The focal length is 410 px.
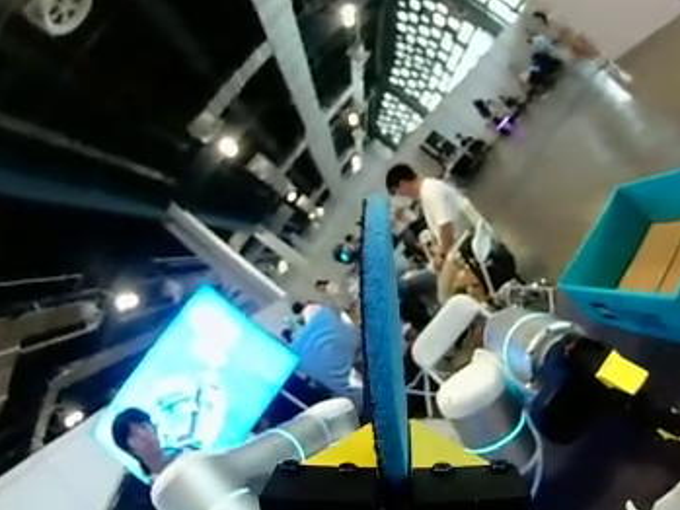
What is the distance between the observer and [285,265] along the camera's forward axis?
7.802 meters

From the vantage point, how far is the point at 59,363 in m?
5.758

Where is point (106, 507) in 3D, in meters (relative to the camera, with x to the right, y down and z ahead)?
(-1.932, 1.913, 2.396)

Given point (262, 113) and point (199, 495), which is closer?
point (199, 495)

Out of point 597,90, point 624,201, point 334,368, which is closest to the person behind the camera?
point 624,201

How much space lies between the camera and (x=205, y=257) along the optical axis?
7190 millimetres

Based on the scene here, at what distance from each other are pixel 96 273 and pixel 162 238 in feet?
4.788

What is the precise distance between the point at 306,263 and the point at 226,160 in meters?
2.488

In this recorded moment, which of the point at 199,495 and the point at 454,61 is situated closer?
the point at 199,495

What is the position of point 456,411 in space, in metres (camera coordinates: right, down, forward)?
(0.149, 0.205, 0.492)

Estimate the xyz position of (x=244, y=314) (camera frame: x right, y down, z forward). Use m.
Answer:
(-0.492, 0.298, 2.048)

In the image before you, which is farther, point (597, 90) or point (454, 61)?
point (454, 61)

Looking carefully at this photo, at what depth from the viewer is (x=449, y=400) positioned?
512mm

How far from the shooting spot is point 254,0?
5.210 m

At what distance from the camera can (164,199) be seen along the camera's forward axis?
686.9cm

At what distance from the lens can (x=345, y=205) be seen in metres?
7.875

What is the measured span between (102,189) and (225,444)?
5332mm

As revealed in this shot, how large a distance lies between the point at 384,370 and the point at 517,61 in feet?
26.074

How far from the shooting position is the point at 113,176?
224.23 inches

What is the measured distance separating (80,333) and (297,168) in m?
5.294

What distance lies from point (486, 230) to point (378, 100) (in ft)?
20.328

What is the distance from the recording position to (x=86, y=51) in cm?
405.3

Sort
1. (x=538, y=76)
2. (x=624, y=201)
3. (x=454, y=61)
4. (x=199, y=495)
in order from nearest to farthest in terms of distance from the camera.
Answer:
(x=199, y=495) < (x=624, y=201) < (x=538, y=76) < (x=454, y=61)
